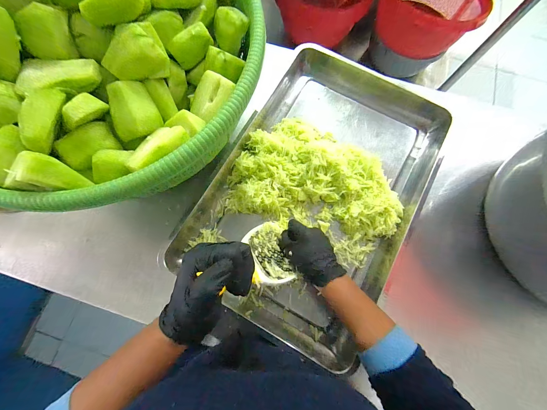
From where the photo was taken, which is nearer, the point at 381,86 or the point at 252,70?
the point at 252,70

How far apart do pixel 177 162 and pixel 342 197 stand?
339mm

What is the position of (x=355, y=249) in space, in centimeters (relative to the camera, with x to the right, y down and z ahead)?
(16.5, 9.0, 47.1)

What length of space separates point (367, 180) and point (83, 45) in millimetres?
505

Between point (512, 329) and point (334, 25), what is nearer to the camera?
point (512, 329)

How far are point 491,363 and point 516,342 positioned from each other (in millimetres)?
89

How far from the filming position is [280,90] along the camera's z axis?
524 mm

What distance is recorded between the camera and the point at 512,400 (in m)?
0.479

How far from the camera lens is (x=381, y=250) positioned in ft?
1.521

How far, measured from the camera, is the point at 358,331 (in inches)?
13.26

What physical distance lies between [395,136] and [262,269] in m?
0.447

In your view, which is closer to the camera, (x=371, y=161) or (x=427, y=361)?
(x=427, y=361)

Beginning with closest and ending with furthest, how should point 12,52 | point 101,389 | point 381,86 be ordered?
1. point 101,389
2. point 12,52
3. point 381,86

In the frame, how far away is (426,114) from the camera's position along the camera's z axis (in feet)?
1.798

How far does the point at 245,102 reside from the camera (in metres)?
0.302

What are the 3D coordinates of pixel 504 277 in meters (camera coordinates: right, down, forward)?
(0.476, 0.150, 0.482)

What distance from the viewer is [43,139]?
0.272 metres

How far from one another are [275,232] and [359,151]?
0.258 meters

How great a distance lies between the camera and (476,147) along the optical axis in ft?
3.422

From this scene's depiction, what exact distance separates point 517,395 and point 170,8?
3.065ft

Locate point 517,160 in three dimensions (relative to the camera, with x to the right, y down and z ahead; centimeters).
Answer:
(46.1, -8.3, 44.2)

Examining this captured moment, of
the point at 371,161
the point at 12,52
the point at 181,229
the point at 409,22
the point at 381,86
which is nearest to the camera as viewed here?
the point at 12,52

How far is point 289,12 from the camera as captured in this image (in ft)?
4.363
